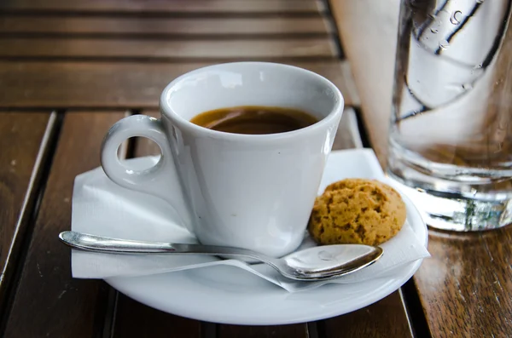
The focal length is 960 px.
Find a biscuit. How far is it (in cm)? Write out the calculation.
Location: (357, 213)
Edges: (309, 220), (404, 207)
Span in pixels = √((404 − 309)² + (220 − 207)²) = 96 px
Actual span ≈ 3.5 cm
Distance = focal length × actual span ÷ span in pixels = 960 × 3.5 ÷ 96 = 35.0 cm
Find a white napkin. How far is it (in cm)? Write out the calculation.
Location: (161, 226)
Edges: (72, 228), (425, 236)
Span in pixels = √((425 − 72)² + (236 − 228)²) = 353 px
Actual span ≈ 13.1 cm
Distance = focal length × actual span ÷ span in pixels = 960 × 13.1 ÷ 353 = 35.6 cm
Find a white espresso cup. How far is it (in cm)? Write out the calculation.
Location: (235, 163)
Edges: (103, 168), (332, 144)
Span in pixels = √((332 − 103)² + (168 − 144)²) = 230 px
Actual span ≈ 8.0 cm
Distance = focal length × actual span ÷ span in pixels = 960 × 8.0 ÷ 230 = 33.4 cm
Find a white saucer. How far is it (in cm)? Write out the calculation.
Location: (262, 295)
Edges: (121, 292), (426, 226)
Span in pixels = √((426 − 121)² + (292 − 226)²) = 312 px
Actual span ≈ 10.3 cm
Distance = focal length × actual span ÷ span in pixels = 960 × 10.3 ÷ 312 = 31.7 cm
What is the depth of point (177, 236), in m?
0.358
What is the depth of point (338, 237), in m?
0.346
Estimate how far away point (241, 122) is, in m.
0.361
